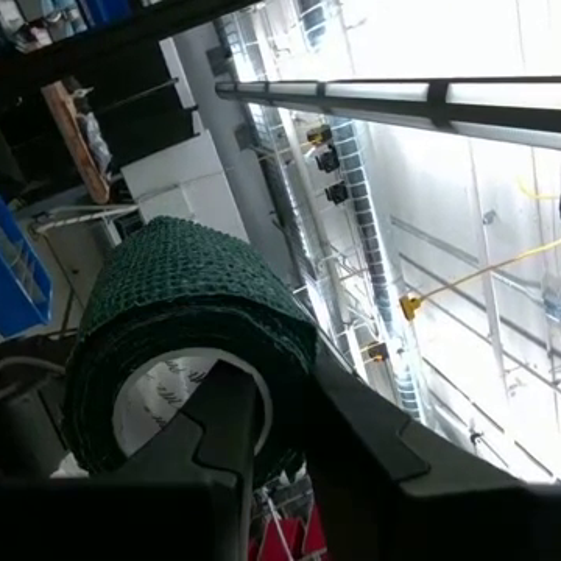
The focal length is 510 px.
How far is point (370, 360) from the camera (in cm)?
535.8
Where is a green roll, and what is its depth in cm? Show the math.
Location: (190, 309)
Edges: (79, 342), (312, 357)
Apparent size = sqrt((312 - 79)^2 + (357 - 342)^2) = 233 px
True size: about 4.4 cm
Distance from the camera = focal length * true size / apparent size = 510 * 4.4 / 233 = 9.6 cm
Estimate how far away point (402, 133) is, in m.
3.874
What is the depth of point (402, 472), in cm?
5.9
